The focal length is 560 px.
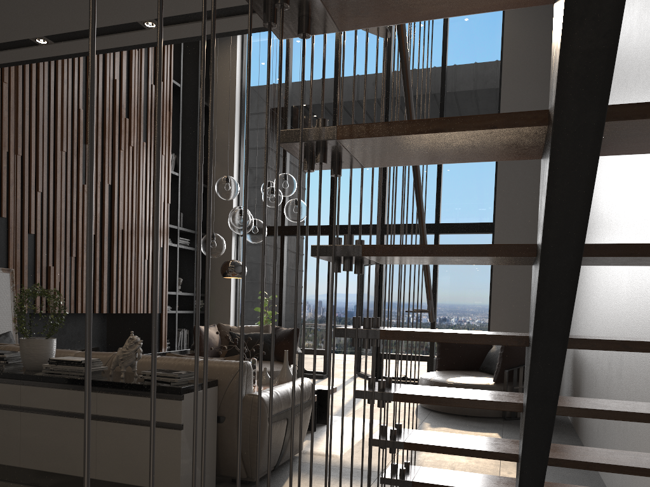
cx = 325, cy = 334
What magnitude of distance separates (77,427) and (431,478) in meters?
2.13

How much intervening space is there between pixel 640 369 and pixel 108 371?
3.19 m

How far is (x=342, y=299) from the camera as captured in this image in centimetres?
2726

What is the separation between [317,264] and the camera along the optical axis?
4.10ft

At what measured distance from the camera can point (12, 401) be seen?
346 centimetres

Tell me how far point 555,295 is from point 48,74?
652cm

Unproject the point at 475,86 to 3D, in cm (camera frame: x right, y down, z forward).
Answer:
(228, -374, 839)

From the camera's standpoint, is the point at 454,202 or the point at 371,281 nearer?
the point at 454,202

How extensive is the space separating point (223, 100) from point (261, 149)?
3.38ft

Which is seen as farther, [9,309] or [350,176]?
[9,309]

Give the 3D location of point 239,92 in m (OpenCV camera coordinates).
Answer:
(-1.46, -4.13, 9.48)

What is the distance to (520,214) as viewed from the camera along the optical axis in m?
8.00

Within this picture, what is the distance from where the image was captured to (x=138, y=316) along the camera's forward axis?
7853mm

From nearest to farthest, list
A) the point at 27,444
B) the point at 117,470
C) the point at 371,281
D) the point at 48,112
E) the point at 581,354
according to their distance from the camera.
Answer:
the point at 117,470 < the point at 27,444 < the point at 581,354 < the point at 48,112 < the point at 371,281

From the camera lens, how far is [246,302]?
9725 millimetres

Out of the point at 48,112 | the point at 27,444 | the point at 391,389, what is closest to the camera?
the point at 391,389

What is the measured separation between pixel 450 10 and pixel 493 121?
23 centimetres

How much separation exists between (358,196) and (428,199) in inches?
45.0

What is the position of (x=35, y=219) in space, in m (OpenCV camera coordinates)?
(-3.08, -1.22, 5.90)

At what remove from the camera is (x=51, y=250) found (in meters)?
6.10

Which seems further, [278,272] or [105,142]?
[278,272]

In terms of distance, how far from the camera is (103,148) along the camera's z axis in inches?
268

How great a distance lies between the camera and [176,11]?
2.83 m
